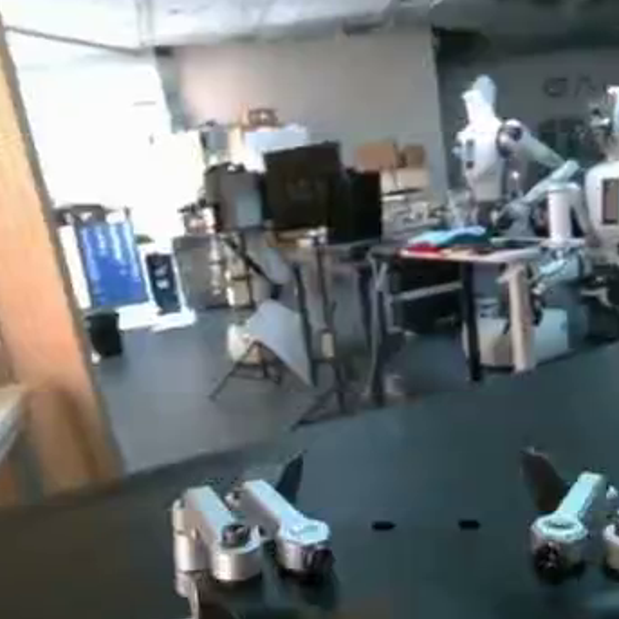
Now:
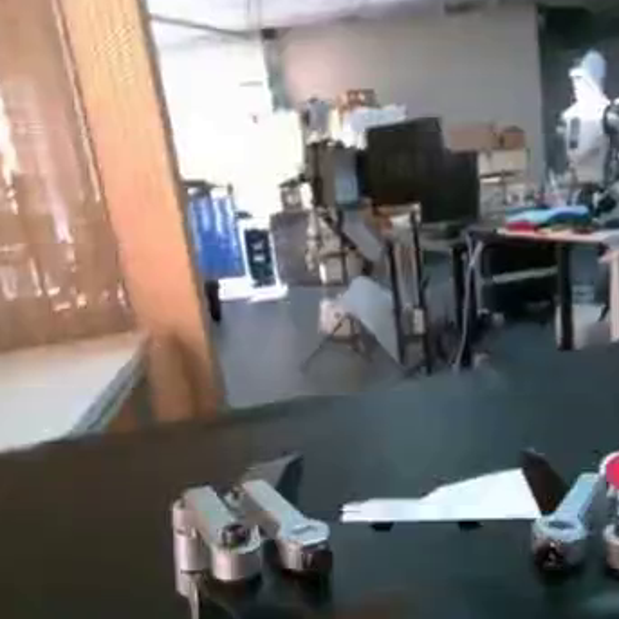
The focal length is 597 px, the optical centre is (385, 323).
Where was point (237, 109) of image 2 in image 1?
[131, 129]
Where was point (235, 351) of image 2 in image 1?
[139, 383]
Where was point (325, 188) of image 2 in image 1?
[227, 212]
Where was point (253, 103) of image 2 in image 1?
[149, 123]
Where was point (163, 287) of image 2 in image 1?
[41, 334]
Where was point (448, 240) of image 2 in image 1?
[353, 263]
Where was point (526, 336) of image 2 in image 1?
[436, 352]
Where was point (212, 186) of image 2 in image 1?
[107, 211]
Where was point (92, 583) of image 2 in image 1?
out of view
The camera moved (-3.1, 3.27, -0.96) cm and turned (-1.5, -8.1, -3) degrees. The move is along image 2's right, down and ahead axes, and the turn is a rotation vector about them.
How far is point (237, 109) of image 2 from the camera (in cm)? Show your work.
In image 1: (131, 129)
Lens distortion: small
Corrected for the turn = (131, 129) rotated by (1.5, 8.1, 3) degrees = (234, 111)
Parallax in x = 234 − 237 = -3 px, too small to triangulate
Depth by eye ≈ 642.2 cm
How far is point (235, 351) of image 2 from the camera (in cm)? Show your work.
In image 1: (139, 383)
Lens distortion: small
Corrected for the turn = (139, 383) rotated by (1.5, 8.1, 3) degrees = (231, 355)
Parallax in x = 231 − 235 = -4 px, too small to triangulate
Depth by eye ≈ 430.4 cm
